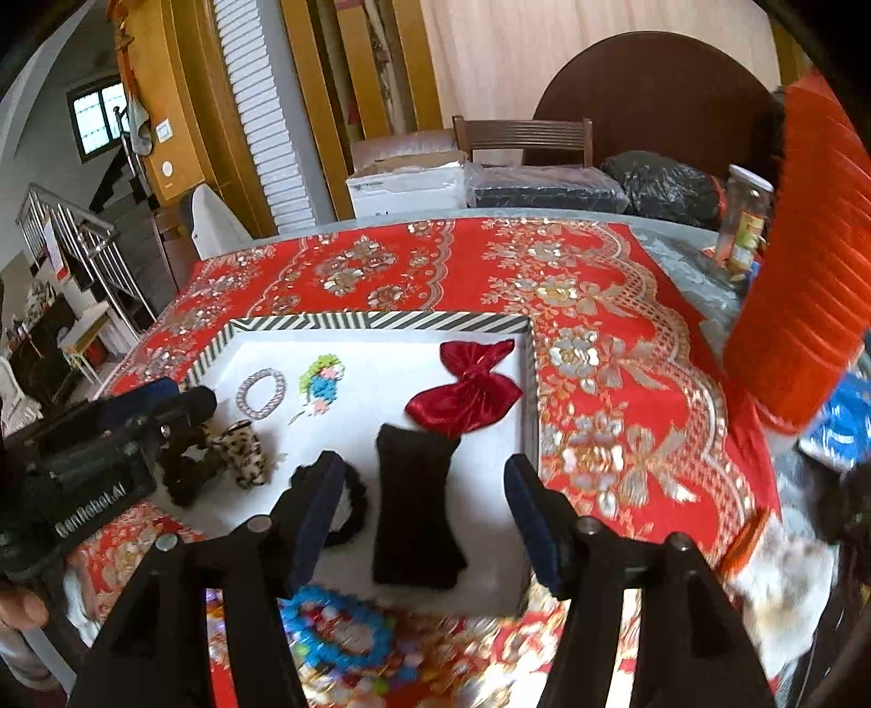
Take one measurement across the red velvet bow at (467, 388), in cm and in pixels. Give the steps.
Physical span ≈ 7.0 cm
Edge pixels: (424, 390), (520, 387)
Span in pixels = sqrt((520 - 424)^2 + (390 - 387)^2) = 96 px
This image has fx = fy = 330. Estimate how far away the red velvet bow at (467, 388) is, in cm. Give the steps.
Distance = focal length * physical span / span in pixels = 330 * 7.0 / 96 = 24.1 cm
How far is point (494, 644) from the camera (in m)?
0.137
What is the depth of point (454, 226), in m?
0.505
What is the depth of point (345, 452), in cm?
24.3
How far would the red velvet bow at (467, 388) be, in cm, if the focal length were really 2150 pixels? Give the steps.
Distance = focal length * physical span / span in pixels = 2150 * 7.0 / 96 = 156.8 cm
